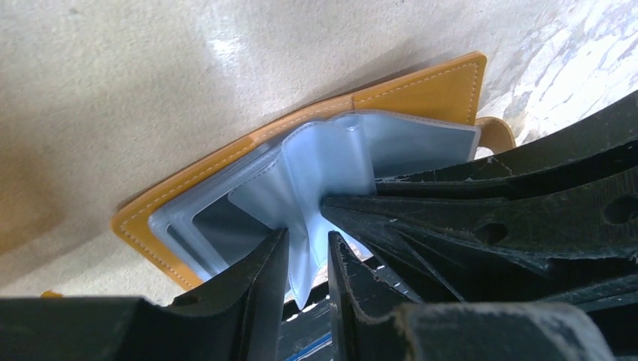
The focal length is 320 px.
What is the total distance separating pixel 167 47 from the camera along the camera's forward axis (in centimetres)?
9.2

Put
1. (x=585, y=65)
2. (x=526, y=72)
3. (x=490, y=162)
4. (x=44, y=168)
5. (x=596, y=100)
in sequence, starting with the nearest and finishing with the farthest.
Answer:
1. (x=44, y=168)
2. (x=490, y=162)
3. (x=526, y=72)
4. (x=585, y=65)
5. (x=596, y=100)

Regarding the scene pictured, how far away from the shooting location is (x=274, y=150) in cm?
12.4

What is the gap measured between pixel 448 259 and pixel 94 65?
13.4cm

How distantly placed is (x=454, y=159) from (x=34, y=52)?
15.8 cm

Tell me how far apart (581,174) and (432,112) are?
6.5cm

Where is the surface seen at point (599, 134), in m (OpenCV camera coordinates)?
(0.082, -0.014, 0.095)

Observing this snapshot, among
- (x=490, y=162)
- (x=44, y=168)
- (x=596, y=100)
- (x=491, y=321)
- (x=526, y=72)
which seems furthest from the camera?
(x=596, y=100)

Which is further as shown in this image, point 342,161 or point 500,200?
point 342,161

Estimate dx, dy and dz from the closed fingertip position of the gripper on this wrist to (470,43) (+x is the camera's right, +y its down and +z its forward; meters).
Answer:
(0.079, -0.092, 0.008)

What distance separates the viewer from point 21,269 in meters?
0.110

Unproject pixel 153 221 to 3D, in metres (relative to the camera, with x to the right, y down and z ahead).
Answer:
(-0.060, 0.013, 0.114)

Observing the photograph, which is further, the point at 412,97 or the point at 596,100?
the point at 596,100

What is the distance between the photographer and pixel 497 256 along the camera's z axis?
113 millimetres

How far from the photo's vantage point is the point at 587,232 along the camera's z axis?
0.261 ft

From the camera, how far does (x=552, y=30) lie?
18.3 centimetres

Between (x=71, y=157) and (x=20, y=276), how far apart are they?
2.02 inches

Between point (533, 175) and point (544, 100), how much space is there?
0.540 ft

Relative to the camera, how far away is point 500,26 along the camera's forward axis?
15.9 centimetres

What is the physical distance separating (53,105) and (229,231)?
69 mm

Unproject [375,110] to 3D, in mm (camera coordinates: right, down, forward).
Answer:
(21, -30, 132)

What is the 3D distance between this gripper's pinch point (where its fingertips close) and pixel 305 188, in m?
0.022

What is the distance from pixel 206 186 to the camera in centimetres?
11.8

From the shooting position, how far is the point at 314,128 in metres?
0.128

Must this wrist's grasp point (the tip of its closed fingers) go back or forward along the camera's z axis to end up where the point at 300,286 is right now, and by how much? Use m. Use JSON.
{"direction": "forward", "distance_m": 0.025}

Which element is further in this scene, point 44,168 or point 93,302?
point 44,168

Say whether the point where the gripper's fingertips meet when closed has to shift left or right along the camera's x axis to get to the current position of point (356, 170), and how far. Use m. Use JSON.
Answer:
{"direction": "right", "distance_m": 0.022}
